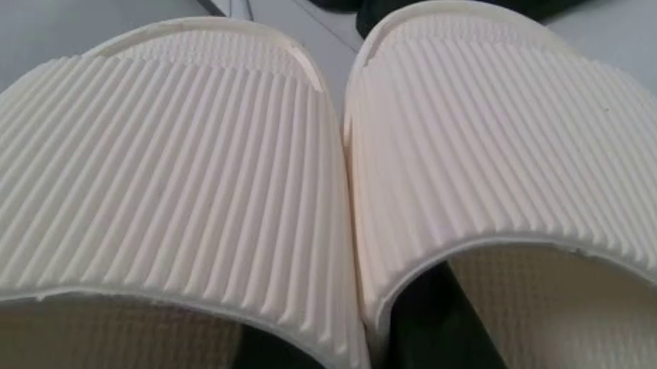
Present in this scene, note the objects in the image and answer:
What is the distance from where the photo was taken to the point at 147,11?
165.6 centimetres

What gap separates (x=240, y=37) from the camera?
0.562 ft

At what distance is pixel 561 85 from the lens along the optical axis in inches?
4.96

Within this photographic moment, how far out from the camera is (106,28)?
1.63 metres

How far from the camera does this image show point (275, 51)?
6.62 inches
